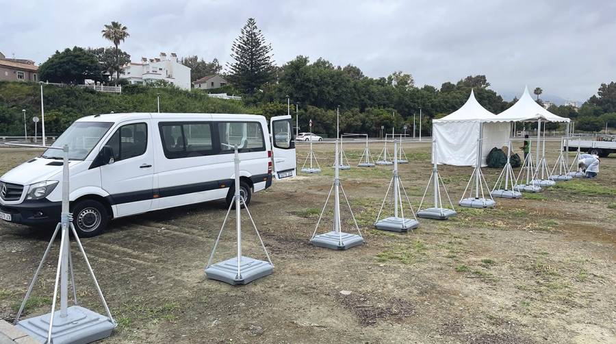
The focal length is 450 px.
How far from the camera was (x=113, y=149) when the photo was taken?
26.5ft

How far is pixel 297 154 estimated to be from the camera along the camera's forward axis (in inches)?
1227

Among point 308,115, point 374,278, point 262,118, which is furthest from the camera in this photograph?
point 308,115

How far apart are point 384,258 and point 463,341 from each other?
8.70 ft

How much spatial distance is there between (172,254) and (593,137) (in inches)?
1265

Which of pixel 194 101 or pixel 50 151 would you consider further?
pixel 194 101

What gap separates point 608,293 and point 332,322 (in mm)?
3445

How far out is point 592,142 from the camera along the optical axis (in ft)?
96.1

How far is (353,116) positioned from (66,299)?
7240 centimetres

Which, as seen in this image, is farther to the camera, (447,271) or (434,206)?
(434,206)

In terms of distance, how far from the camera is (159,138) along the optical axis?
873 cm

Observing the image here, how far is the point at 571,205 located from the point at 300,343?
34.1ft

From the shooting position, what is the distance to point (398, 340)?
412 centimetres

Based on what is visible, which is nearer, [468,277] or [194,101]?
[468,277]

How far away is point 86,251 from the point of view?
6988 mm

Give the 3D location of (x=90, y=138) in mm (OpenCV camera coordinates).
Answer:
(-3939, -600, 8086)

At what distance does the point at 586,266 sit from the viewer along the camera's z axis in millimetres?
6422

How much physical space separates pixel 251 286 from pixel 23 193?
173 inches

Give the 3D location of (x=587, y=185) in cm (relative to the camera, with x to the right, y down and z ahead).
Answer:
(987, 47, 1580)

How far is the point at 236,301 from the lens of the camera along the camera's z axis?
5.06 meters

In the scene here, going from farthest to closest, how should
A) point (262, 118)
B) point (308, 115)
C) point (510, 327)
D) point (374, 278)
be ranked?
point (308, 115) > point (262, 118) > point (374, 278) > point (510, 327)

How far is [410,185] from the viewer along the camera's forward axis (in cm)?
1547

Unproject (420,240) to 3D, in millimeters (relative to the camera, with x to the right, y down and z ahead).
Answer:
(1980, 1198, 7871)
